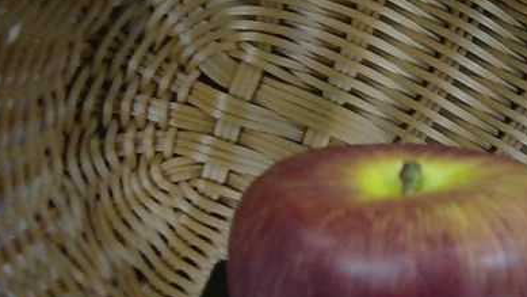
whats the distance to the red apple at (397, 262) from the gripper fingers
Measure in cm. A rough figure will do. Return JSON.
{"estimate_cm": 5}
